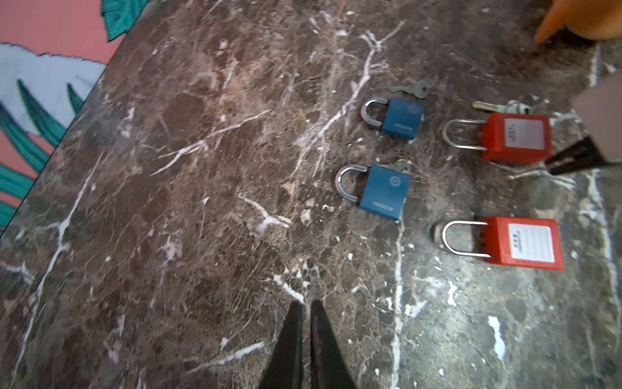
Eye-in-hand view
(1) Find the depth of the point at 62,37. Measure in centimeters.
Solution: Estimated at 31.2 centimeters.
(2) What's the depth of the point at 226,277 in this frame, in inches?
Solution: Roughly 9.3 inches.
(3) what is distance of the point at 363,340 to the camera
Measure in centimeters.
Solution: Somewhere near 20.2 centimeters.
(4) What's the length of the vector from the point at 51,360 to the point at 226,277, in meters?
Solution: Approximately 0.222 meters.
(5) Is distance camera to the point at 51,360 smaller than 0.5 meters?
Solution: yes
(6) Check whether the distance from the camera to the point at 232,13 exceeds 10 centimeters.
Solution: yes
